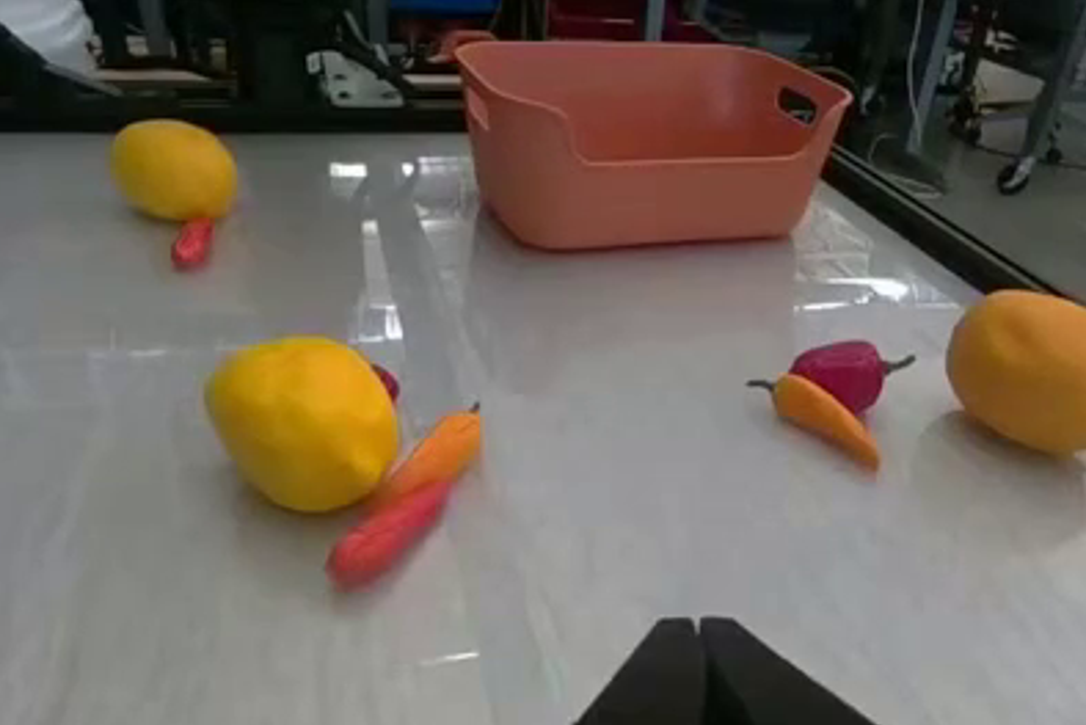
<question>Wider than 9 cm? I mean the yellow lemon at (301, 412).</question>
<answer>no</answer>
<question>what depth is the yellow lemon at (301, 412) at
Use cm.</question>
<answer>26.9 cm</answer>
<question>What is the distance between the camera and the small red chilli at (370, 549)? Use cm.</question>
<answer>26.6 cm</answer>
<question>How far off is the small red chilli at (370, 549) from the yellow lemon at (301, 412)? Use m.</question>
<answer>0.047 m</answer>
